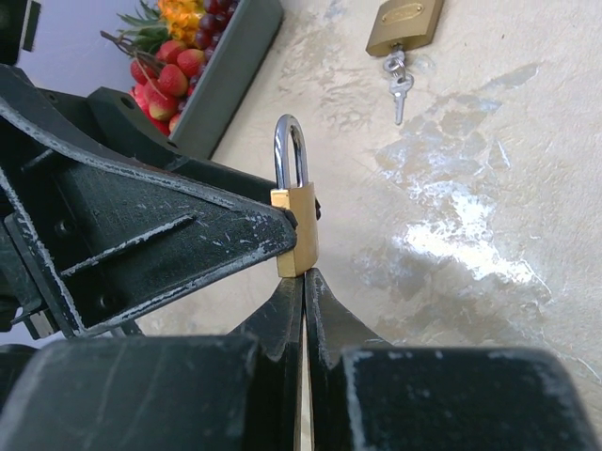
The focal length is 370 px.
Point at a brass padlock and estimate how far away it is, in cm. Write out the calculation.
Position in the image: (297, 199)
Edges: (286, 115), (299, 275)
Size in the image = sqrt((299 - 286)**2 + (275 - 115)**2) = 161 px
Actual size ~ 5.7 cm
Distance = focal length * actual size / size in the image = 370 * 5.7 / 161 = 13.1 cm
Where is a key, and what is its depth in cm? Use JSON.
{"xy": [400, 85], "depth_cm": 29.0}
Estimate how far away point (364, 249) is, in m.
0.27
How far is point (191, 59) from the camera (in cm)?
47.2
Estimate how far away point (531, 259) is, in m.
0.19
